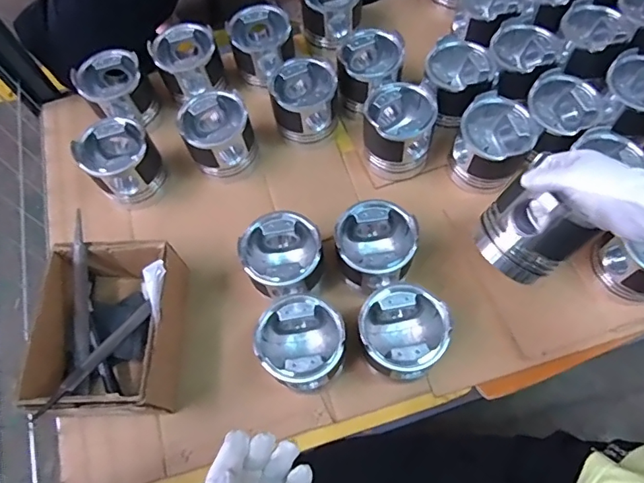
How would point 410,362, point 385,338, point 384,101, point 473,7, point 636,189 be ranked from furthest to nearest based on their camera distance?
point 473,7, point 384,101, point 385,338, point 410,362, point 636,189

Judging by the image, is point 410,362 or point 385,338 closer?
point 410,362

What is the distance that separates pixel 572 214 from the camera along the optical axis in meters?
0.456

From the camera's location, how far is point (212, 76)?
2.494ft

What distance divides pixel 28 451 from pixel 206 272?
28.1cm

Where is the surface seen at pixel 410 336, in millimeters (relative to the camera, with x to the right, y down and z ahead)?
(106, 115, 569)

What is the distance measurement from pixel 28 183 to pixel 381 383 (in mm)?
582

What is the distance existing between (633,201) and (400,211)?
0.820 ft

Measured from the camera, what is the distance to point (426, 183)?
699 millimetres

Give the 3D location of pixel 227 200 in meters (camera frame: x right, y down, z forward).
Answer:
(-0.141, -0.060, 0.702)

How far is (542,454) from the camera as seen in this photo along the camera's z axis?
457 millimetres

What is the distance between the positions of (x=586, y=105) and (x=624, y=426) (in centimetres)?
49.6

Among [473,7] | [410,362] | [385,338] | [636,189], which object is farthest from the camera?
[473,7]

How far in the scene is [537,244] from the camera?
0.484 meters

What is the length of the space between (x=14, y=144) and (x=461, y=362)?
0.701m

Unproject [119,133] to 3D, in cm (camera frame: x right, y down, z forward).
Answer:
(-28.5, -15.2, 66.4)

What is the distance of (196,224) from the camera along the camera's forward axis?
27.04 inches

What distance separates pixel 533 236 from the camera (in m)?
0.481

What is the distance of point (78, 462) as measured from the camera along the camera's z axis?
56.7 cm

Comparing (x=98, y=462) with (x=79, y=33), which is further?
(x=79, y=33)

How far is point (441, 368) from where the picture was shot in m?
0.590

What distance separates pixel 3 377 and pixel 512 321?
1.961 feet
